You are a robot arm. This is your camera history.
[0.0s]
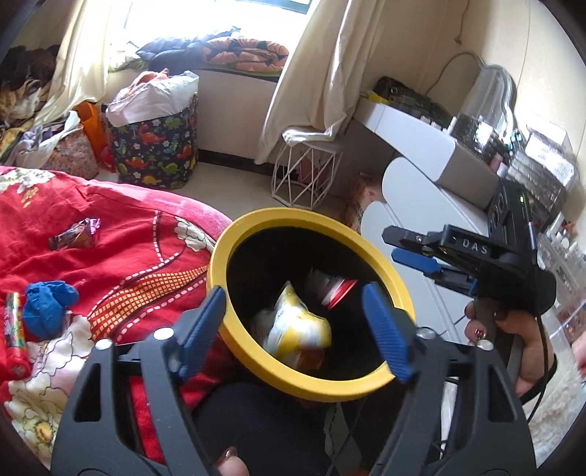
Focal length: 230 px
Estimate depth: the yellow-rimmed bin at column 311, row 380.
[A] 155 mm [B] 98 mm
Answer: A
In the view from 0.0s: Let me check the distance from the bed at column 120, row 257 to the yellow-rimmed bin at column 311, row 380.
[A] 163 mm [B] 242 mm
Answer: B
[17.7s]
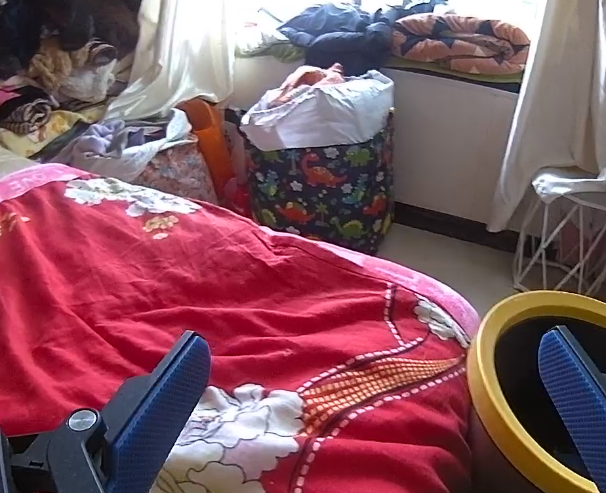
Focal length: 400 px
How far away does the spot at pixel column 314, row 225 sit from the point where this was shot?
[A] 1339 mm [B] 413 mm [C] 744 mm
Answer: A
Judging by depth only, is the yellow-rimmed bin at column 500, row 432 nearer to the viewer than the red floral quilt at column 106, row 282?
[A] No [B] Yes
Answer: B
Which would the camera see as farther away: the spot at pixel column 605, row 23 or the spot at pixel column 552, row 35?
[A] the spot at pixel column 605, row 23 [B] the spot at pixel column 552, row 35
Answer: B
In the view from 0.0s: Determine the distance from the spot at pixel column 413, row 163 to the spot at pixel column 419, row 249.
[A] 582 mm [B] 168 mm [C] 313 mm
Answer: A
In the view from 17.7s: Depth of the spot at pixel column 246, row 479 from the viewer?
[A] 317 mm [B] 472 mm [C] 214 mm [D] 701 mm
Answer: C
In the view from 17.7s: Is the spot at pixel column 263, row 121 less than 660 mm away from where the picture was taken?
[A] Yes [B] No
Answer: B
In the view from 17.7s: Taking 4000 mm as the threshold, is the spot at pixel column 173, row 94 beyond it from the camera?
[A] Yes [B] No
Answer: B
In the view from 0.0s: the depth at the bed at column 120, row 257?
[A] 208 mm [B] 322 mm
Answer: A
